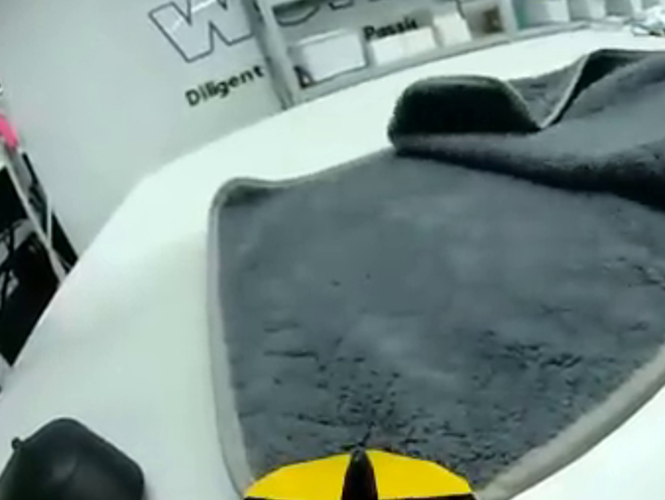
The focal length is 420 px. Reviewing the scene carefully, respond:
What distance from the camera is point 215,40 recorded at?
7.904 ft

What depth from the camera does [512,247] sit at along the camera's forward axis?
18.6 centimetres

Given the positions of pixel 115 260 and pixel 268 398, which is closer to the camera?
pixel 268 398

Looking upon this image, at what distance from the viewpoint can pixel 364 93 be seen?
0.914 metres

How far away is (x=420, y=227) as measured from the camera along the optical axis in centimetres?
23.0

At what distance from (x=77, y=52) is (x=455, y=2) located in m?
2.559

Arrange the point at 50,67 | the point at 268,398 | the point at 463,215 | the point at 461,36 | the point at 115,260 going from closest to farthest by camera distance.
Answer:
1. the point at 268,398
2. the point at 463,215
3. the point at 115,260
4. the point at 50,67
5. the point at 461,36

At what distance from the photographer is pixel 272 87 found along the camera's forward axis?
264.2 centimetres

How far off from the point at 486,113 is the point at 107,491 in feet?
1.094

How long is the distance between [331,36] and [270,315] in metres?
2.440

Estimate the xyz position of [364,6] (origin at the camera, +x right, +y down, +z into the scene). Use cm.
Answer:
(21.1, -171.6, 258.9)

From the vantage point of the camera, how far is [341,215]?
27.6 centimetres

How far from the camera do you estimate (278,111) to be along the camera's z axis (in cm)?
271.1

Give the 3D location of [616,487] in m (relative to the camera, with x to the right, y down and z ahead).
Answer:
(0.076, 0.063, 0.079)

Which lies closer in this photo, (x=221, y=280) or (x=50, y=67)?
(x=221, y=280)

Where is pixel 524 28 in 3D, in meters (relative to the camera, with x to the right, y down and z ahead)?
(1.397, -1.668, 2.559)

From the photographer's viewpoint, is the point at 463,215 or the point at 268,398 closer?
the point at 268,398

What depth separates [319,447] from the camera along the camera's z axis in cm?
12.2

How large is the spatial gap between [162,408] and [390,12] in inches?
121.53

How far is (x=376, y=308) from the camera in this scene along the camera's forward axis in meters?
0.178

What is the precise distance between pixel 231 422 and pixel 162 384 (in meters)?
0.066

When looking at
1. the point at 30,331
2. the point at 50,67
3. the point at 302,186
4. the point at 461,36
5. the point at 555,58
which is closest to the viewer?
the point at 302,186

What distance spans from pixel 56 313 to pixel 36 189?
2.396 m
